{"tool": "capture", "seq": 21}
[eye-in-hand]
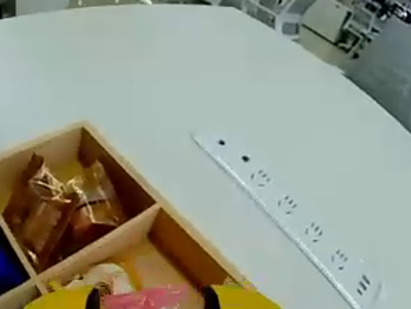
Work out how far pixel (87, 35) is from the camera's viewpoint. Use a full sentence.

From where the picture was taken, pixel (87, 35) is about 0.453 metres away.

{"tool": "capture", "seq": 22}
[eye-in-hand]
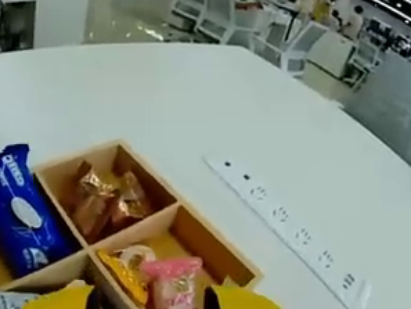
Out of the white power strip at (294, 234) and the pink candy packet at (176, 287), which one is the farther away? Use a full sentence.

Between the pink candy packet at (176, 287) and the white power strip at (294, 234), the one that lies farther from the camera is the white power strip.

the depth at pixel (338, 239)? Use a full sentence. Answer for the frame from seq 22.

Looking through the camera, pixel (338, 239) is about 0.359 metres away.

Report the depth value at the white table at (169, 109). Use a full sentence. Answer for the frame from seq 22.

Looking through the camera, the white table at (169, 109) is about 0.482 metres away.

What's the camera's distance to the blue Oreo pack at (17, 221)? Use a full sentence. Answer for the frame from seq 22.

The distance between the camera and the blue Oreo pack at (17, 221) comes out to 0.177 metres.

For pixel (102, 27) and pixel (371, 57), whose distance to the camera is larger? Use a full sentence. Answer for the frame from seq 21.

Of pixel (102, 27) and pixel (371, 57), the one farther from the camera is pixel (371, 57).

